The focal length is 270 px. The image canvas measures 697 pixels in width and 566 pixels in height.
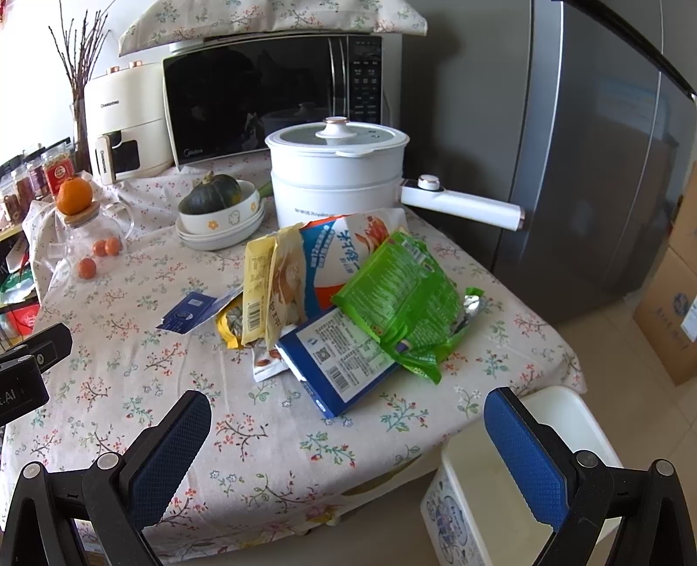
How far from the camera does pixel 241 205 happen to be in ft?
1.63

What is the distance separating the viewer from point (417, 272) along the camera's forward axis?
357mm

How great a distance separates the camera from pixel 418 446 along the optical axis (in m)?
0.27

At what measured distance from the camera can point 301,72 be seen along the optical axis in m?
0.52

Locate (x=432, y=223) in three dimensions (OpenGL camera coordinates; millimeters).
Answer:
(234, 191, -840)

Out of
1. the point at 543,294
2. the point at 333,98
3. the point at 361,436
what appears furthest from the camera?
the point at 543,294

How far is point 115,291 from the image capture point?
17.11 inches

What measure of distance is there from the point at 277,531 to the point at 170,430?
328 millimetres

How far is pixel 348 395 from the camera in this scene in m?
0.28

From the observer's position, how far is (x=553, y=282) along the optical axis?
0.64 metres

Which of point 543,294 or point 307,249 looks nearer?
point 307,249

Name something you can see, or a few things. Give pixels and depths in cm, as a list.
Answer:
- squash (212, 194): 48.8 cm
- fridge (588, 153): 42.9 cm
- blue-and-white box (340, 362): 29.2 cm
- white bin (490, 486): 39.3 cm
- microwave (270, 92): 52.8 cm
- green wrapper (405, 296): 33.1 cm

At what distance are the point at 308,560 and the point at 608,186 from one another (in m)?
0.97

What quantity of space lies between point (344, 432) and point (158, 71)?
0.80 meters

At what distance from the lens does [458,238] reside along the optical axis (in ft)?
2.44

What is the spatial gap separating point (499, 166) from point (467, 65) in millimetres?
247

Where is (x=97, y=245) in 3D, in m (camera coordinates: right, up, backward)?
(-0.517, 0.095, -0.490)

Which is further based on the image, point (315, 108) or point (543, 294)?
point (543, 294)
